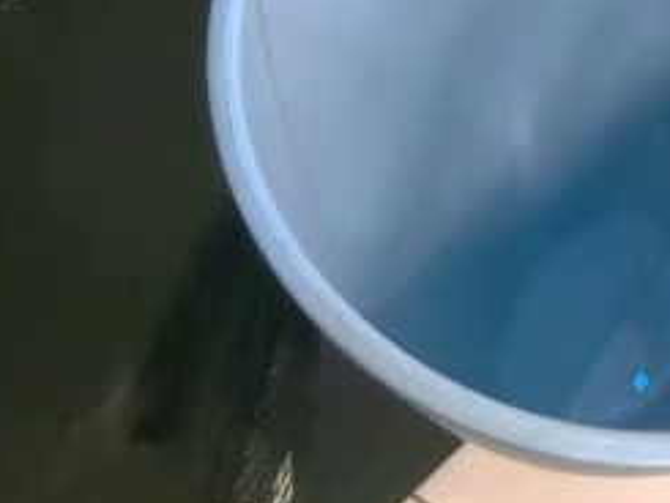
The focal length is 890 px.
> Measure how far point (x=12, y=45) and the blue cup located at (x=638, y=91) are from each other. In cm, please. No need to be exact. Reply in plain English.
Straight line: 19 centimeters.
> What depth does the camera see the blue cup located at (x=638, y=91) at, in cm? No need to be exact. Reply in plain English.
I'd say 13 centimeters.
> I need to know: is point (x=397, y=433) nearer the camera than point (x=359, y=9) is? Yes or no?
No.
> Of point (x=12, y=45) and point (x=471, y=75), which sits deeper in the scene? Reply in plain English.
Point (x=12, y=45).
